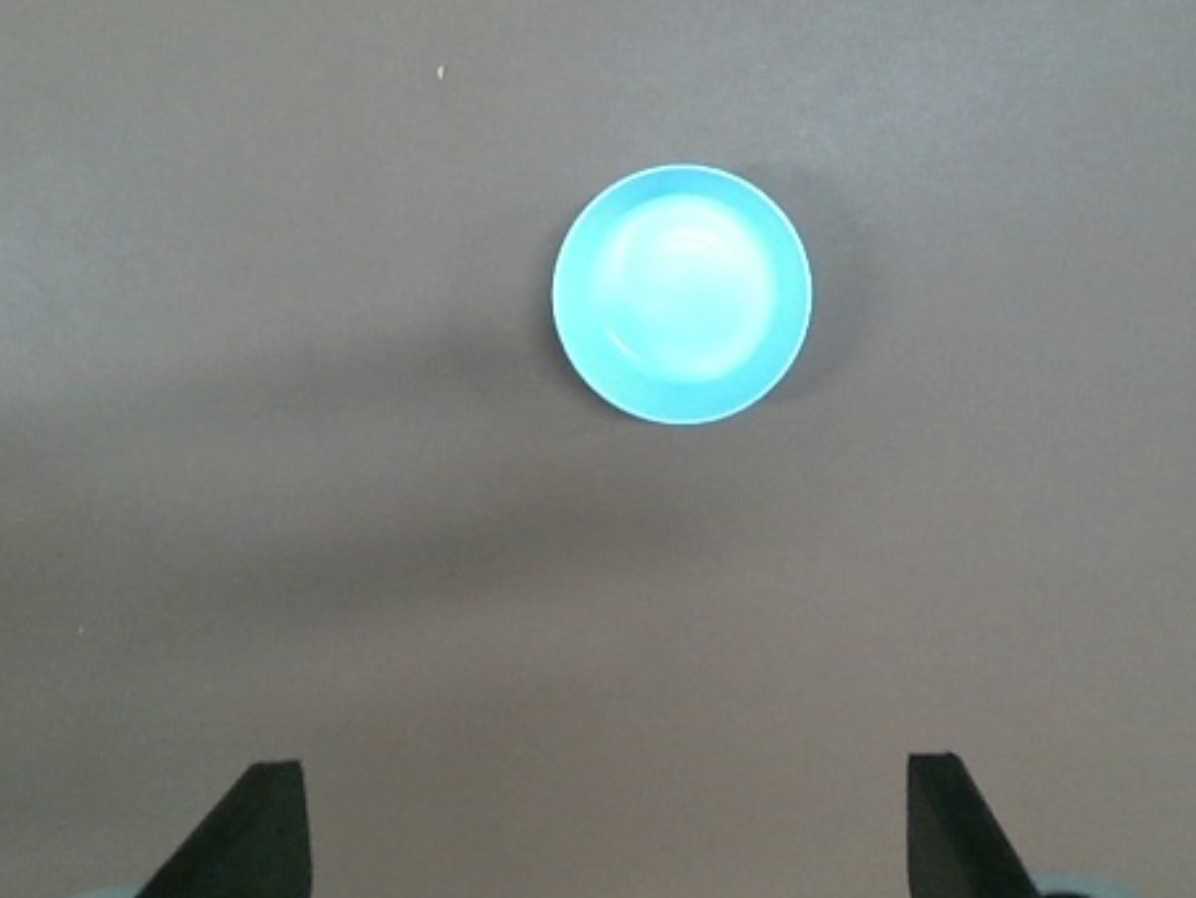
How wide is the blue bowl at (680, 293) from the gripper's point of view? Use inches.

4.9 in.

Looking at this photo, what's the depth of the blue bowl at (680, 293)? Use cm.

51.2 cm.

